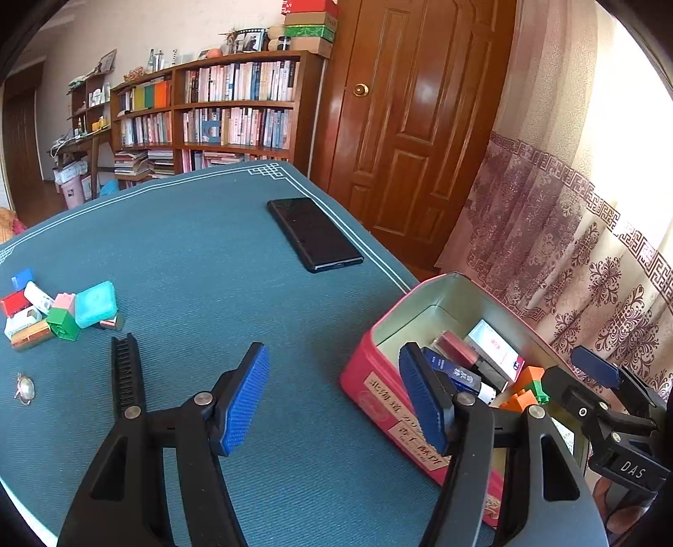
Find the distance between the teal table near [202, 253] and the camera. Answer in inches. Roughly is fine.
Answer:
11 inches
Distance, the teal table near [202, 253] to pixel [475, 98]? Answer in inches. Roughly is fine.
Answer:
52 inches
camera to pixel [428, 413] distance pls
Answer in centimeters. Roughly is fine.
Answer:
7 centimeters
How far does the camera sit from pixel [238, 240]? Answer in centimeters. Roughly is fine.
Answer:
32 centimeters
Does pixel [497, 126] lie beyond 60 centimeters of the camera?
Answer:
yep
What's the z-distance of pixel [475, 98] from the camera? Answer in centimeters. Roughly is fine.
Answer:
85 centimeters
